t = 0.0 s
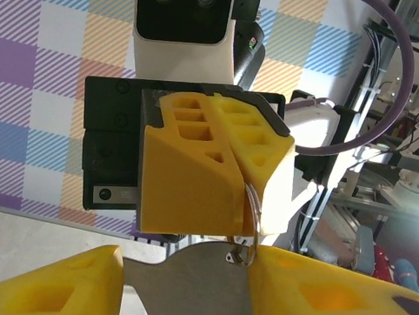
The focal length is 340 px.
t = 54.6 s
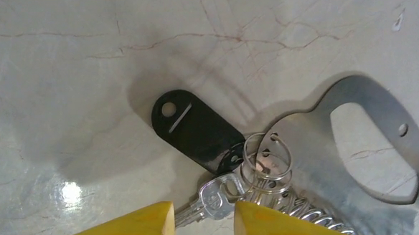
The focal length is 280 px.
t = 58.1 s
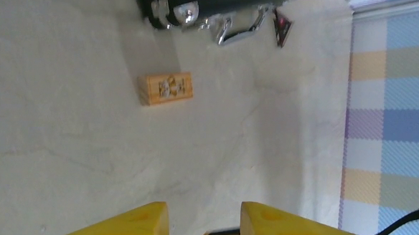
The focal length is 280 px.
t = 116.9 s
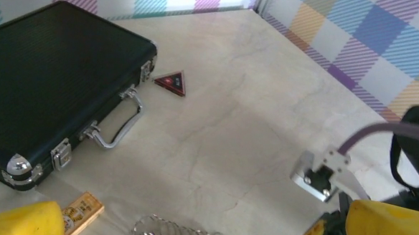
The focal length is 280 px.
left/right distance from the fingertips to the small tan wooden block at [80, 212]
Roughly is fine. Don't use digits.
thirteen centimetres to the left
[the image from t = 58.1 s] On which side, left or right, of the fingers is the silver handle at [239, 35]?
right
